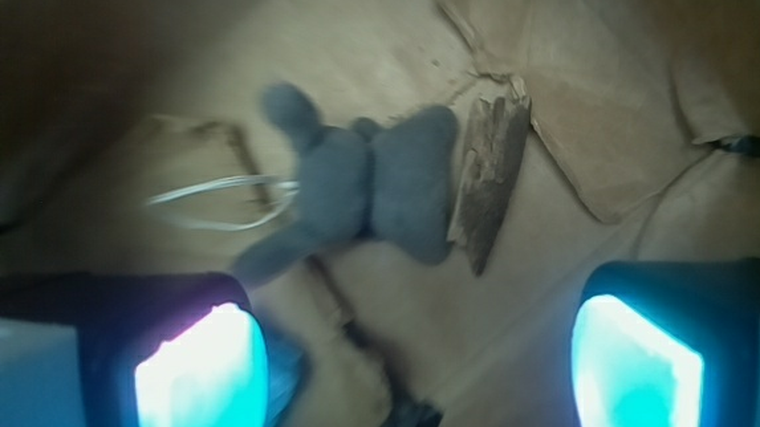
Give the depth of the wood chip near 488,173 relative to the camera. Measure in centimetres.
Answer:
That's 16.4 centimetres.
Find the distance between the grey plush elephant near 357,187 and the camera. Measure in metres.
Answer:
0.144 metres, roughly.
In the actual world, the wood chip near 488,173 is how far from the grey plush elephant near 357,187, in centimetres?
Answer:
roughly 5.1 centimetres
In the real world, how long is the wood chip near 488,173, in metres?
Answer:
0.076 metres or so.
